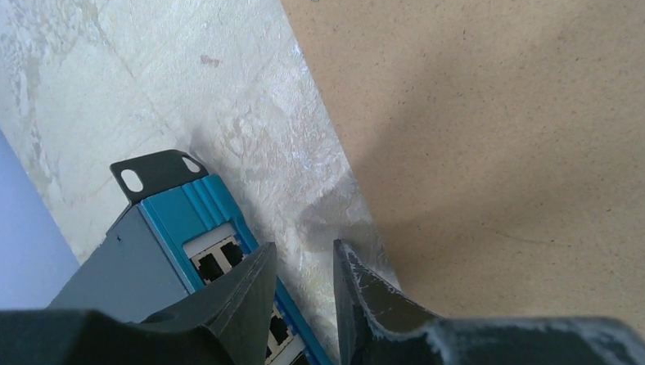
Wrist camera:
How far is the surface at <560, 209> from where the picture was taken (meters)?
About 0.102 m from the camera.

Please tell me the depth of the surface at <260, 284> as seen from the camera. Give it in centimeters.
It's about 10.3 cm away.

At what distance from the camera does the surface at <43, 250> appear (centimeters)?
The surface at <43, 250> sits about 36.1 cm away.

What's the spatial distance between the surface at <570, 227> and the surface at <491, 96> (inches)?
roughly 1.8 in

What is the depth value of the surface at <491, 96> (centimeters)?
It's about 10.3 cm away.

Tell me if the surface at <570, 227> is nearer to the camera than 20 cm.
yes

